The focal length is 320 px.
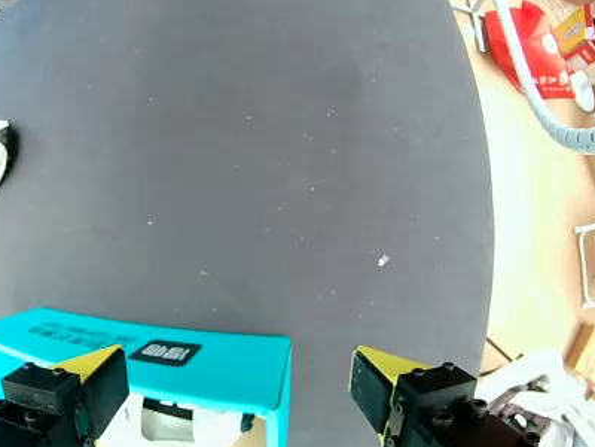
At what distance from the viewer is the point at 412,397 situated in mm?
71

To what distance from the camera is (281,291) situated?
318 mm

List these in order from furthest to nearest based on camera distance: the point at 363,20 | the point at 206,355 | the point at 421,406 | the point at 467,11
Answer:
the point at 467,11
the point at 363,20
the point at 206,355
the point at 421,406

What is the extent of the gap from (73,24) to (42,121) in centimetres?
17.4

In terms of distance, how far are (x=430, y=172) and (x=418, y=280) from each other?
0.113 meters

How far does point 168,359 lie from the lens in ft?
0.779

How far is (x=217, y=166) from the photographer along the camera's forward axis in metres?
0.321

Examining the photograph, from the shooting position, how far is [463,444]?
0.051 metres

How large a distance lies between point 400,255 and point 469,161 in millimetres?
133

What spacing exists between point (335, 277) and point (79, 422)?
0.276 metres

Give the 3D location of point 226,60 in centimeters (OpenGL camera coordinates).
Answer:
(-7.4, 18.9, -32.2)

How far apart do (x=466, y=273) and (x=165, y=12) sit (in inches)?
19.19

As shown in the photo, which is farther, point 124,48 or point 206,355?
point 124,48

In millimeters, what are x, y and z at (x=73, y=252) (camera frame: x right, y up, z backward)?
(-283, -36, -327)

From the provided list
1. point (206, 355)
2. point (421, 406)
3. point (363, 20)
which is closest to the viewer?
point (421, 406)

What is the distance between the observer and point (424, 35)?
31.3 centimetres

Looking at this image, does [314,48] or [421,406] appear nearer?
[421,406]

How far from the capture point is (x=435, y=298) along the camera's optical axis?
31.2cm

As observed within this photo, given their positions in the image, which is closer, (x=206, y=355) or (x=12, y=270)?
(x=206, y=355)

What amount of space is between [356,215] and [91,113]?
351mm

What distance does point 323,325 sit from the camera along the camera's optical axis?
0.316 meters

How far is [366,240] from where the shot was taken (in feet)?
1.034

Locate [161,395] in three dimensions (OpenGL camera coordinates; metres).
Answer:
(-0.091, -0.122, -0.182)
